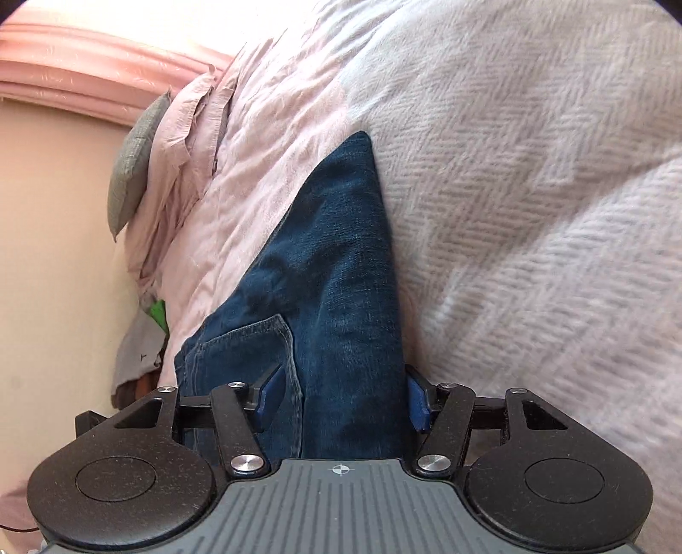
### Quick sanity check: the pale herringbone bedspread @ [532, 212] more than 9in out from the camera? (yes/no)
No

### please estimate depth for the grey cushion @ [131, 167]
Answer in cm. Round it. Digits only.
69

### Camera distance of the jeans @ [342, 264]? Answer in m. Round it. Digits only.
0.17

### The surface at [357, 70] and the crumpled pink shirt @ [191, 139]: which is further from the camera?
crumpled pink shirt @ [191, 139]

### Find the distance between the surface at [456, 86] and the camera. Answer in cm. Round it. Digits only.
15

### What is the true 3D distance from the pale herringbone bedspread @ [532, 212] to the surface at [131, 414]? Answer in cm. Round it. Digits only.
15

